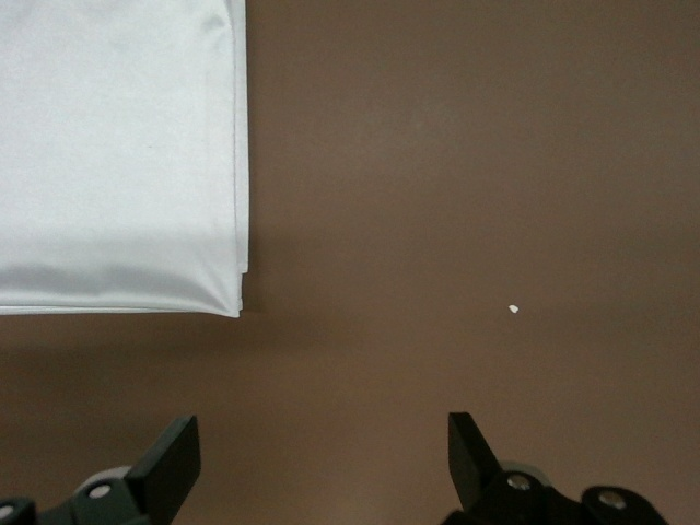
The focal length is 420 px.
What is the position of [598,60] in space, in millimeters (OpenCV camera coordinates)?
(239, -198, 407)

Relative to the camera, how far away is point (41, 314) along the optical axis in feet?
1.316

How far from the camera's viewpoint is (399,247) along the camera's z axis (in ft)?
1.390

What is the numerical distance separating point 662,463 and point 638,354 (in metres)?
0.149

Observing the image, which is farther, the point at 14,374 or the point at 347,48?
the point at 14,374

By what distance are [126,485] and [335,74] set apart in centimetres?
36.4

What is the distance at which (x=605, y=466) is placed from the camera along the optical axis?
49.8 cm

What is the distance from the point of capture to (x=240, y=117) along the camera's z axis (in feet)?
1.244

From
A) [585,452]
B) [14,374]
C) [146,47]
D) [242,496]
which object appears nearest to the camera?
[146,47]

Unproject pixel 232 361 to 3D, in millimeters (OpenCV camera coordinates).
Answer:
(-122, 99, 430)

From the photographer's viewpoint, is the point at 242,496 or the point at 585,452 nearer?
the point at 242,496

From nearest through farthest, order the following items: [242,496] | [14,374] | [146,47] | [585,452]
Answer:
[146,47], [14,374], [242,496], [585,452]

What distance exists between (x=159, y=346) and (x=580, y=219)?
44.8cm

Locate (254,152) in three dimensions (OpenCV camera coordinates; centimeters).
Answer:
(-9.1, -10.4, 39.2)

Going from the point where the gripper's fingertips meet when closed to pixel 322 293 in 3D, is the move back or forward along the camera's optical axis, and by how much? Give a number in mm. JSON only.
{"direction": "forward", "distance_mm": 261}

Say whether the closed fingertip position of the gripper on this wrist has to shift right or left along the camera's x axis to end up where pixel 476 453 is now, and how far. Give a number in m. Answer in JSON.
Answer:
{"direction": "right", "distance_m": 0.046}

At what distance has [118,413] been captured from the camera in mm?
429

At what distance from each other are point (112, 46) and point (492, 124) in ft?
1.147

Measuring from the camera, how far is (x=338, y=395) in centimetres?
44.8

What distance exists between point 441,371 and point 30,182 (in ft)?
1.425

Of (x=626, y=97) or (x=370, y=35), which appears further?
(x=626, y=97)

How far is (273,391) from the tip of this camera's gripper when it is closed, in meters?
0.295

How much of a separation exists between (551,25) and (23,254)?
0.535 metres

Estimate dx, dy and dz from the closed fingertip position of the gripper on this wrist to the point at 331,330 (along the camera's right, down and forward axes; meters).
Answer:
(-0.010, 0.008, 0.270)

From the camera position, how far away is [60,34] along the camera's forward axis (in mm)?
355

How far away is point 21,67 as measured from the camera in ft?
1.170

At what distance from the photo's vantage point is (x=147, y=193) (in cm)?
38.4
